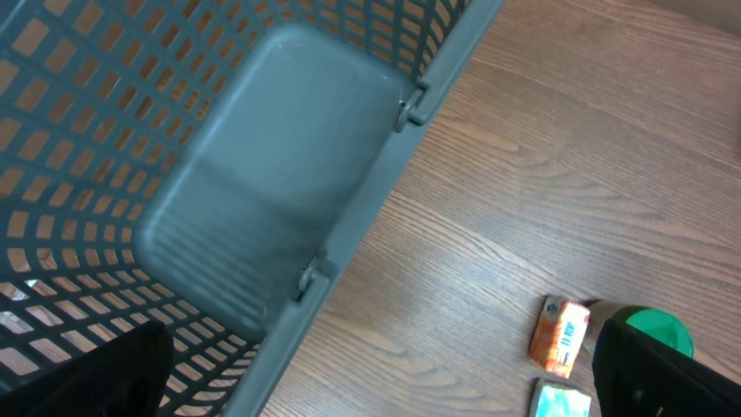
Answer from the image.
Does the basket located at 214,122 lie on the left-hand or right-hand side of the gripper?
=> Going by the photo, left.
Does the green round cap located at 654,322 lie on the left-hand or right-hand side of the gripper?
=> Looks like right.
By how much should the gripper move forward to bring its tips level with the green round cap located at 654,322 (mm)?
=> Looks like 197 mm.
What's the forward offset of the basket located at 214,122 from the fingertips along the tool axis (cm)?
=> 39.3 cm more.
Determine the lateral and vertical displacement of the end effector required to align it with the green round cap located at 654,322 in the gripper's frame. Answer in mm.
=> Move 265 mm right and 176 mm down.
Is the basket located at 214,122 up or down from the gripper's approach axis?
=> Move the gripper down.
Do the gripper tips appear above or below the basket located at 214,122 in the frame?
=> The gripper tips appear below the basket located at 214,122 in the frame.
